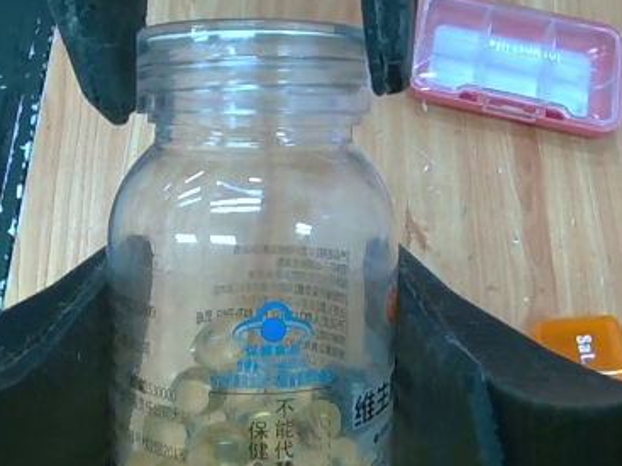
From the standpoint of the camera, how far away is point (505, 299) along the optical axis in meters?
0.33

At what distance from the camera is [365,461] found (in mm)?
106

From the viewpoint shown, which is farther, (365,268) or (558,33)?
(558,33)

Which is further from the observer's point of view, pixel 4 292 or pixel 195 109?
pixel 4 292

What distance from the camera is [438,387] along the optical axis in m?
0.09

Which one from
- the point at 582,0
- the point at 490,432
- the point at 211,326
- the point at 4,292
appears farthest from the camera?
the point at 582,0

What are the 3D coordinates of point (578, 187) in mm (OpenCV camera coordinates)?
(142, -25, 353)

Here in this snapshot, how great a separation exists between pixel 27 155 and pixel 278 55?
0.29 m

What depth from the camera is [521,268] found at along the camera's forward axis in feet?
1.11

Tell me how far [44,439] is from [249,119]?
0.05 m

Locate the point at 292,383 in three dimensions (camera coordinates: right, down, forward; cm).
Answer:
(-0.3, 2.1, 9.7)

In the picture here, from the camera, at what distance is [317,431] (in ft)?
0.33

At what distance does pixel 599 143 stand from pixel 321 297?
1.022ft

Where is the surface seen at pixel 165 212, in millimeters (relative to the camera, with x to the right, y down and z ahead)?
(-22, -3, 100)

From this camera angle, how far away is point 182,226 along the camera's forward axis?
3.86 inches

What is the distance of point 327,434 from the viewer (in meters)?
0.10

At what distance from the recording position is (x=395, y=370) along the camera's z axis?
0.12 m

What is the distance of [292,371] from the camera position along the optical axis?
0.10 m

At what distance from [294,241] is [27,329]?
39 mm

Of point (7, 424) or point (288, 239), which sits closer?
point (7, 424)

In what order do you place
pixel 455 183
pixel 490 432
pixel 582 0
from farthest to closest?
1. pixel 582 0
2. pixel 455 183
3. pixel 490 432

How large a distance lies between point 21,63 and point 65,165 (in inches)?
2.75
